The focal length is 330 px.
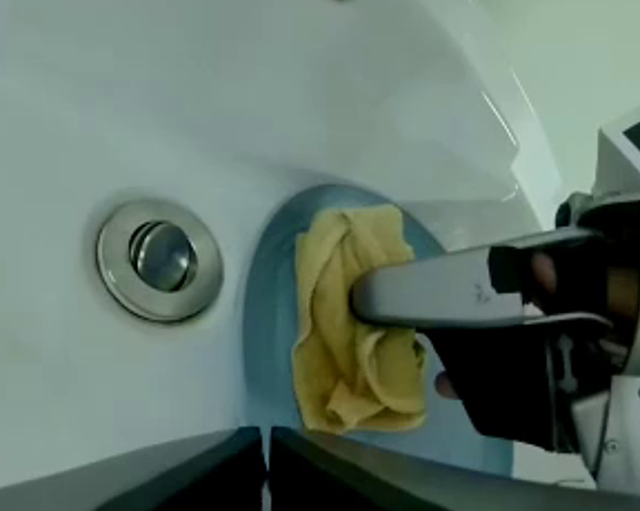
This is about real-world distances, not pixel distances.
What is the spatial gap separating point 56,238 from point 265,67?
0.401 feet

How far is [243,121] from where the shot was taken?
0.165 metres

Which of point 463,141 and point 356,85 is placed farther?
point 463,141

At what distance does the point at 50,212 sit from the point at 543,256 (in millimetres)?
192

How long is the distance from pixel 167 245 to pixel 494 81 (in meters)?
0.318

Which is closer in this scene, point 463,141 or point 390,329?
point 390,329

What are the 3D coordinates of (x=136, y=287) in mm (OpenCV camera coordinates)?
(-76, 14, 125)

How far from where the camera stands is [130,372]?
0.370 ft

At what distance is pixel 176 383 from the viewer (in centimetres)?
12.7

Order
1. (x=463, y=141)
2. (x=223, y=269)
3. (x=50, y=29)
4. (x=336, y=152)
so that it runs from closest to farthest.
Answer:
1. (x=50, y=29)
2. (x=223, y=269)
3. (x=336, y=152)
4. (x=463, y=141)

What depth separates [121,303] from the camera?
119mm

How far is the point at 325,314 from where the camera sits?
16.6cm

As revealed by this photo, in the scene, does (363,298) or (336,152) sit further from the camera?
(336,152)

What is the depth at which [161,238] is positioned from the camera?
140 millimetres

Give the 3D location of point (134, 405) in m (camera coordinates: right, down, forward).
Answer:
(-0.070, 0.059, 0.109)

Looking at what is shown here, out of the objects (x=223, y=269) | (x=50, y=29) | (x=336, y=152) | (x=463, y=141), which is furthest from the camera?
(x=463, y=141)

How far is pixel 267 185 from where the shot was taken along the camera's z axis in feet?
0.642

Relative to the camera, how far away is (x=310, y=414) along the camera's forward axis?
16.0cm

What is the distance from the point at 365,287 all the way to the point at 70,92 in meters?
0.164

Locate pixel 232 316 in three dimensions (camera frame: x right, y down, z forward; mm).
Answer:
(-43, 31, 160)

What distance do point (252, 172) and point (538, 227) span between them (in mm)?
277

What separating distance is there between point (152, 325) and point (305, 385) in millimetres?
82

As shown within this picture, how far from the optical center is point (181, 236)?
5.89 inches
